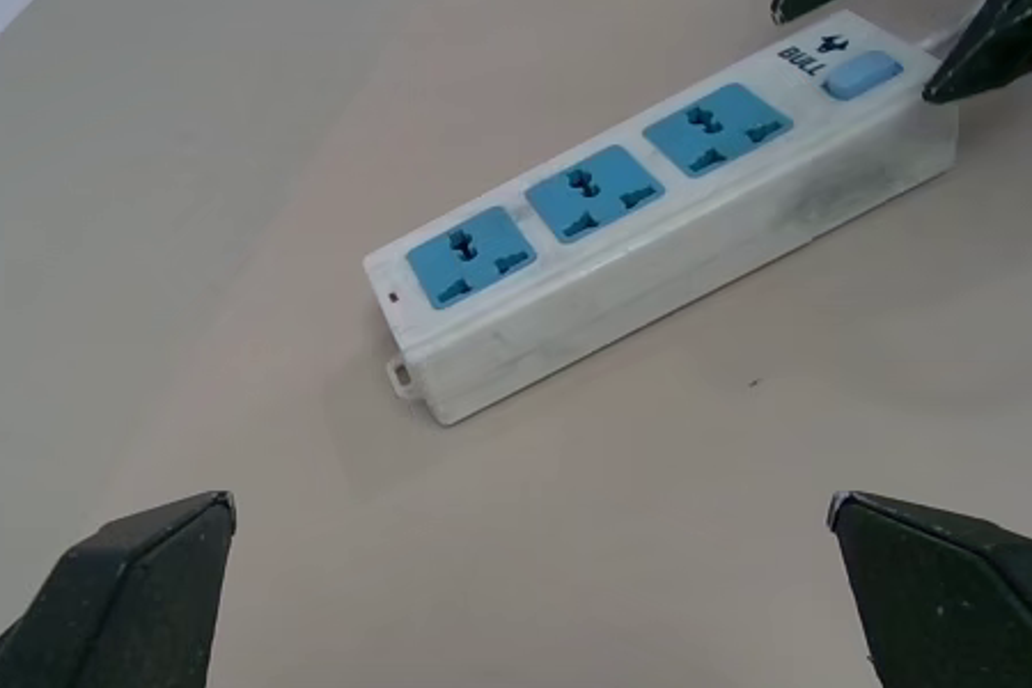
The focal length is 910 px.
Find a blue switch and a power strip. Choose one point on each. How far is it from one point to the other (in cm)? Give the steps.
Blue switch: pixel (870, 69), depth ≈ 25.0 cm
Power strip: pixel (762, 157), depth ≈ 24.9 cm
Offset in the image plane ≈ 4.0 cm
Depth offset = 25.0 − 24.9 = 0.1 cm
Total distance = √(offset in the image plane² + depth offset²) = √(4.0² + 0.1²) = 4.0 cm
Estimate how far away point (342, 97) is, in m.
0.417
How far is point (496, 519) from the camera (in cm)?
24.8
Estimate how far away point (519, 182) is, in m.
0.282
